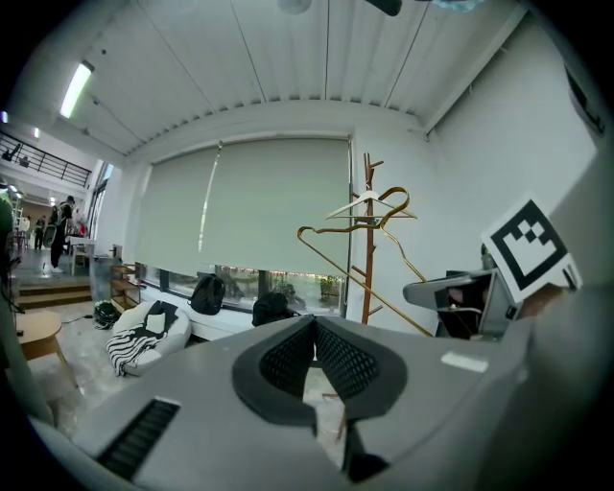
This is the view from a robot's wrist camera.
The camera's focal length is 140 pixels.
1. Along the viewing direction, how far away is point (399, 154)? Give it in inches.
50.8 in
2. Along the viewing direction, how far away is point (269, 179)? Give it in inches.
61.1 in
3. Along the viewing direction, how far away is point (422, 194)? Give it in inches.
48.9 in
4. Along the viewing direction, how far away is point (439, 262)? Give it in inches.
46.4 in
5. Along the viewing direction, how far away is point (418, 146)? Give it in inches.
50.9 in
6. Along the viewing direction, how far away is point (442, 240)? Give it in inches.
47.0 in
